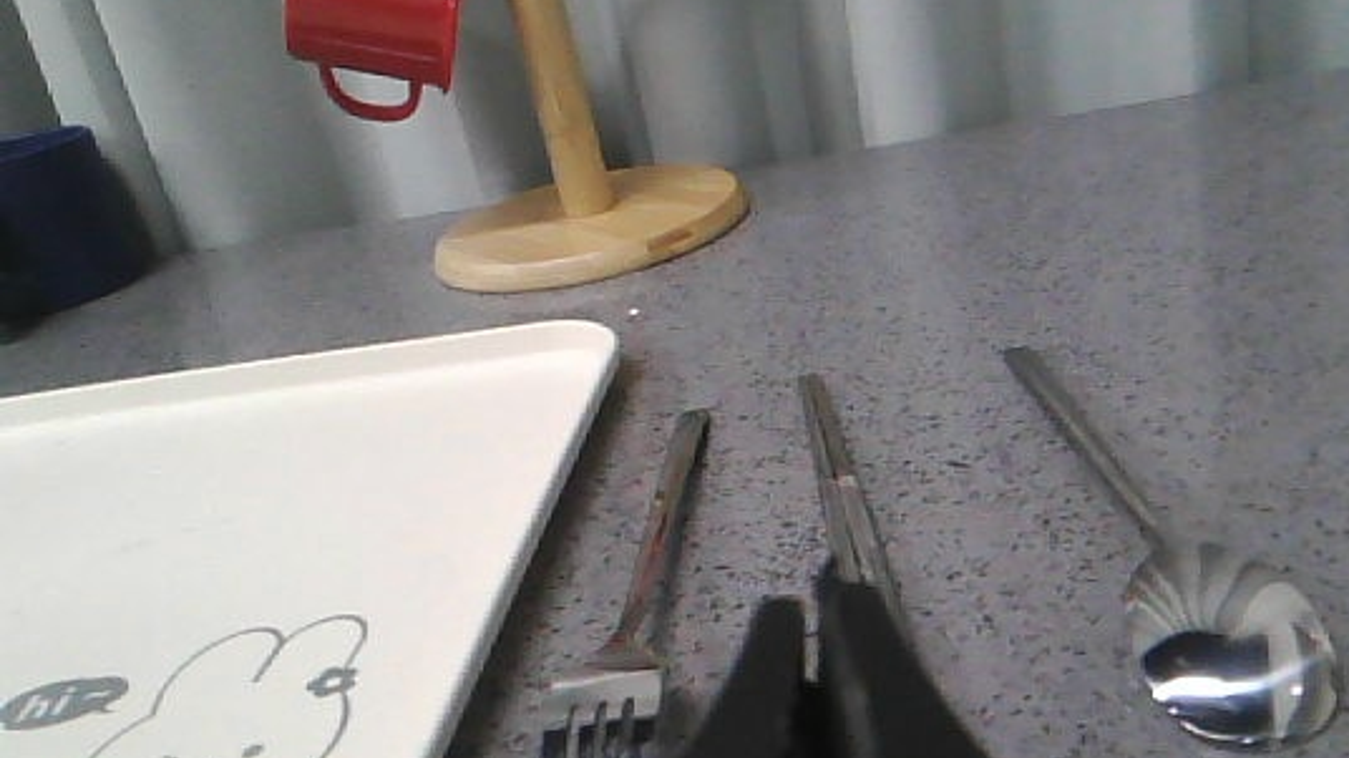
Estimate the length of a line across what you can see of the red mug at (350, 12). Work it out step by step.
Actual span ≈ 6.7 cm
Edges: (286, 3), (458, 28)
Apparent span = √((458 - 286)² + (28 - 3)²) = 174 px
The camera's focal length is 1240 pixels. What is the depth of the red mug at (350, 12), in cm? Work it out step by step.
Depth = focal length × actual span / apparent span = 1240 × 6.7 / 174 = 47.7 cm
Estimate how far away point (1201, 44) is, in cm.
63.2
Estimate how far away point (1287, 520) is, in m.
0.289
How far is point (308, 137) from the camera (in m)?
0.697
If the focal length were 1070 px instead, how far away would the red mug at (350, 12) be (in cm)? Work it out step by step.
Depth = focal length × actual span / apparent span = 1070 × 6.7 / 174 = 41.2 cm
